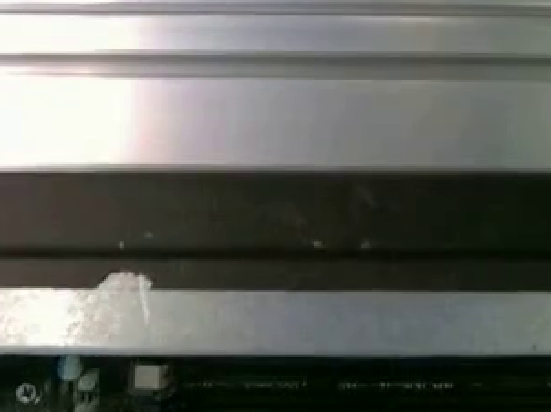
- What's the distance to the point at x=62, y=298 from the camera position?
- 3.0 inches
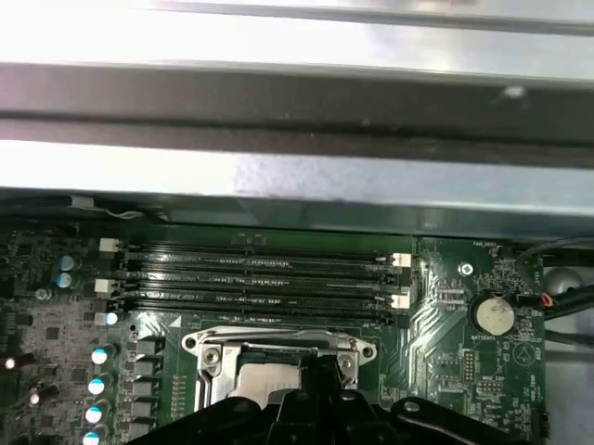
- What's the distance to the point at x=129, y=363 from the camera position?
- 7.6 inches
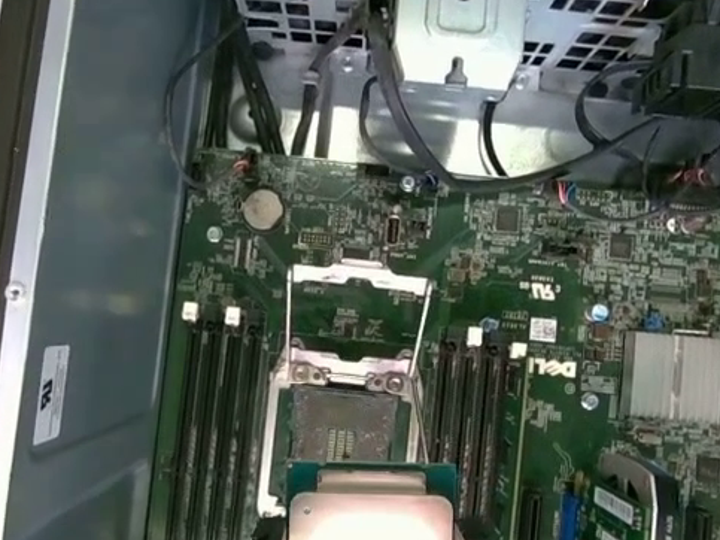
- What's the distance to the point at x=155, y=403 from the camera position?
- 11.1 inches
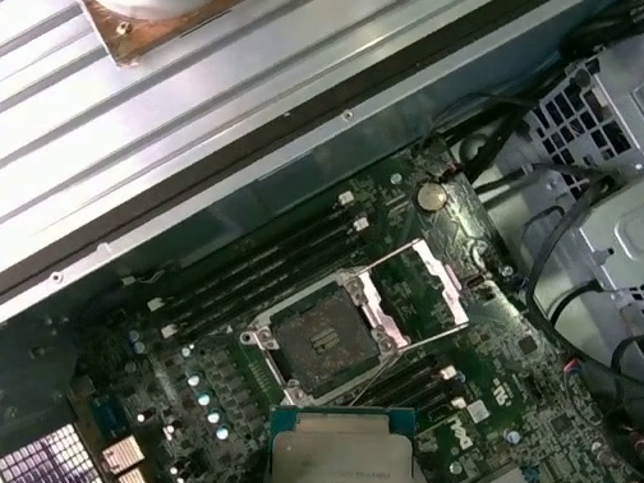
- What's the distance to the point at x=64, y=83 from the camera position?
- 15.4 inches
